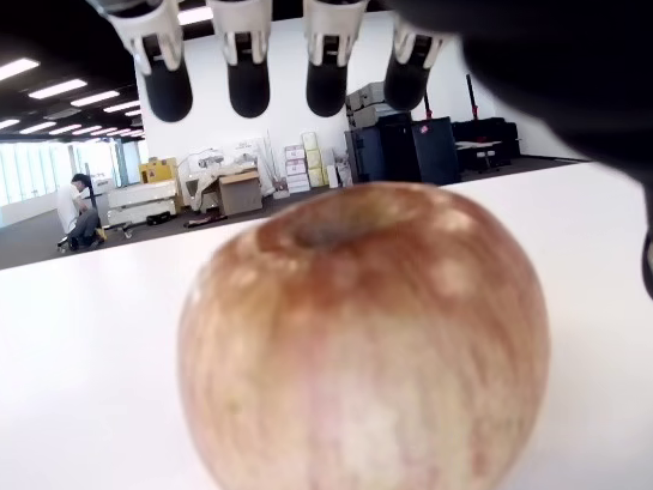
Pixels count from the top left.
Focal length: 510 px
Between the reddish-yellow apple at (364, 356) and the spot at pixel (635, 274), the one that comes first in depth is the reddish-yellow apple at (364, 356).
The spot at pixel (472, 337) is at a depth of 7 cm.
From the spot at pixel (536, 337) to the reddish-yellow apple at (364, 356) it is 3 cm.
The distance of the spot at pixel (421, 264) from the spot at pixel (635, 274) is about 20 cm.
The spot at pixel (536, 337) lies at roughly 8 cm from the camera.
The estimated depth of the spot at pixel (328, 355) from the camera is 7 cm.
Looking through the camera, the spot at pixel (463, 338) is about 7 cm away.
